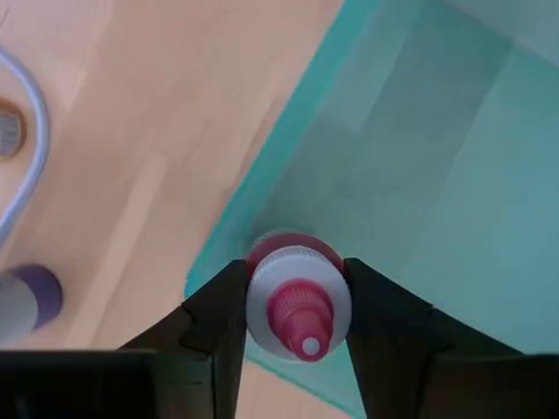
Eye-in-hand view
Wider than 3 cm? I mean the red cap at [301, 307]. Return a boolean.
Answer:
False
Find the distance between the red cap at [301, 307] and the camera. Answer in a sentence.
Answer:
From where the picture was taken, the red cap at [301, 307] is about 8 cm away.
